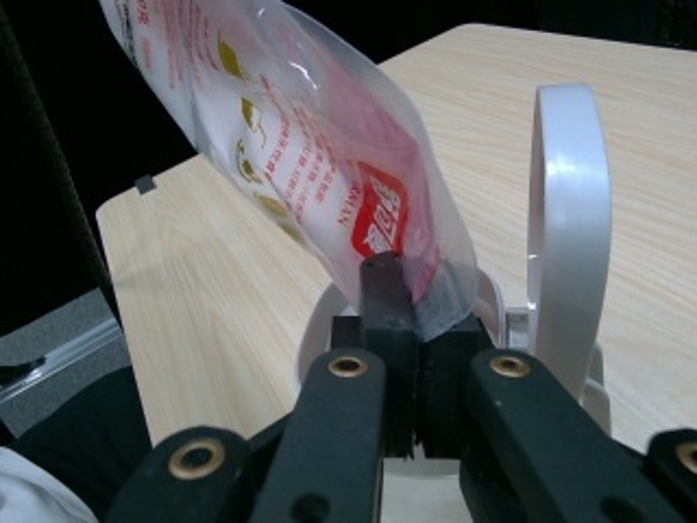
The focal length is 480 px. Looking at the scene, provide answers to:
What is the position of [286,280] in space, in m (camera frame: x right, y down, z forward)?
(-0.049, 0.015, 0.376)

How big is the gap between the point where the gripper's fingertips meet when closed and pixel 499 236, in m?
0.26

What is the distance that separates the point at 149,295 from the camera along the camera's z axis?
0.41 m

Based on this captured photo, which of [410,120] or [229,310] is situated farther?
[229,310]

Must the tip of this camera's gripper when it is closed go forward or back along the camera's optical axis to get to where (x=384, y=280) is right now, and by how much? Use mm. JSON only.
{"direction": "back", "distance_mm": 19}

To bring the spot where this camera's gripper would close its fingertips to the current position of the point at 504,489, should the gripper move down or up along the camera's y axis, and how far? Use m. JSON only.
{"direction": "down", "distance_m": 0.025}

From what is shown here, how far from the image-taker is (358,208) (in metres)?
0.11

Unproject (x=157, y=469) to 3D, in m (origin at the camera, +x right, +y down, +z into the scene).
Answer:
(-0.022, 0.024, 0.055)

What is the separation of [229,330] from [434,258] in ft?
0.94

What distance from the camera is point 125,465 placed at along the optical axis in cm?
38.0

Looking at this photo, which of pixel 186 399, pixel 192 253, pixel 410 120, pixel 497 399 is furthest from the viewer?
pixel 192 253

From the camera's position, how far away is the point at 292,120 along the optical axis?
106 millimetres

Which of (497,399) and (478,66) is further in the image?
(478,66)

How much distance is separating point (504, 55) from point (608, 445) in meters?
0.62

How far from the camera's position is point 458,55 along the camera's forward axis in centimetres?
62.1

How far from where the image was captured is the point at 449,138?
47.1 centimetres

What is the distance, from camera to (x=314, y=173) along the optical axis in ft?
0.36

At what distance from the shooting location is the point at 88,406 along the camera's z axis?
0.43 m

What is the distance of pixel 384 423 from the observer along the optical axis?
6.5 cm

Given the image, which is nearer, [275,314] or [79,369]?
[275,314]

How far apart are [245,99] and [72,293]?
148.0cm

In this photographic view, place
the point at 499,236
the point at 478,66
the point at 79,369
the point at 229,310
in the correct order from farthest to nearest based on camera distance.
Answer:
the point at 79,369, the point at 478,66, the point at 229,310, the point at 499,236

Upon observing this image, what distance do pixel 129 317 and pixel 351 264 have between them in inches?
13.44

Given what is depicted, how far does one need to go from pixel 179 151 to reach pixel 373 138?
1245mm

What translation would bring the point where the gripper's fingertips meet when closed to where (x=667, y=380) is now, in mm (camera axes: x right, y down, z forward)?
(150, 54, 122)

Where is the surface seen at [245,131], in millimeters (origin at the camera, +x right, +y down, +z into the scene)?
(-26, -32, 118)

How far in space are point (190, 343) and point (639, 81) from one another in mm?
475
